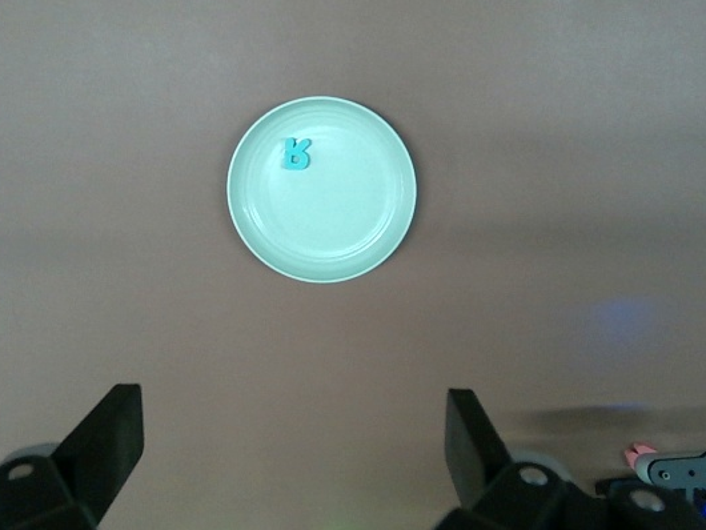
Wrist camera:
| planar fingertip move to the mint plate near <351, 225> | 3.5 centimeters right, then 1.8 centimeters up |
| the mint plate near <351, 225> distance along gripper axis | 41.1 centimeters |
